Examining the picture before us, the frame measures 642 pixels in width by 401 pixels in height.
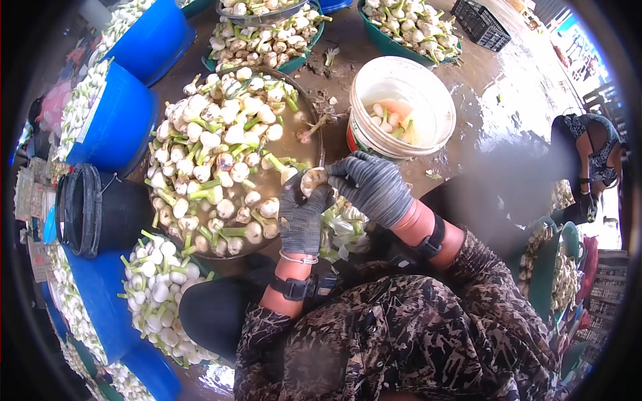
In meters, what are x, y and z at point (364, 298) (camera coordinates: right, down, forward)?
(0.058, 0.129, 0.258)

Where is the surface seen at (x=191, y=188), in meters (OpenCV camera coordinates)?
(-0.354, -0.042, 0.473)

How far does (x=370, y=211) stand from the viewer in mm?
280

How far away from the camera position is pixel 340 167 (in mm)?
290

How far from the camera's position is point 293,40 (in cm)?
57.7

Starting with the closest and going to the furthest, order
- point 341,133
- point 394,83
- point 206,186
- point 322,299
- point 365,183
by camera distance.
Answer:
1. point 365,183
2. point 322,299
3. point 206,186
4. point 394,83
5. point 341,133

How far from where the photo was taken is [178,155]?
455 mm

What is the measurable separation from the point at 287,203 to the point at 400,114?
2.001 ft

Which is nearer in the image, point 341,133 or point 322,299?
point 322,299

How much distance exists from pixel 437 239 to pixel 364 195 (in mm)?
129

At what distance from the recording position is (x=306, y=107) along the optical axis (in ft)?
1.79

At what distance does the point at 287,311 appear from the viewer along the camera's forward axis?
287 mm

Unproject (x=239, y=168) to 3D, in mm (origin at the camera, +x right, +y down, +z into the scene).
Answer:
(-215, -94, 501)

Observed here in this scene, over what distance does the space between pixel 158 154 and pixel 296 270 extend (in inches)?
20.72

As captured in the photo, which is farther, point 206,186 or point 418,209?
point 206,186

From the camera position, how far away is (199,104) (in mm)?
409

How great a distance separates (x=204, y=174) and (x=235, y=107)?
0.632 feet

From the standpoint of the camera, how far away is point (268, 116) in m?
0.53

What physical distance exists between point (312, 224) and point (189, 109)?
0.40 metres

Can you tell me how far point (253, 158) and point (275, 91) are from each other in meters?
0.21

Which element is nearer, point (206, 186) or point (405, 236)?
point (405, 236)

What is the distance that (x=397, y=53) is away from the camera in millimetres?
653

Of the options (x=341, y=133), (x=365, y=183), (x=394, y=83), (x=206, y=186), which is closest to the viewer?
(x=365, y=183)
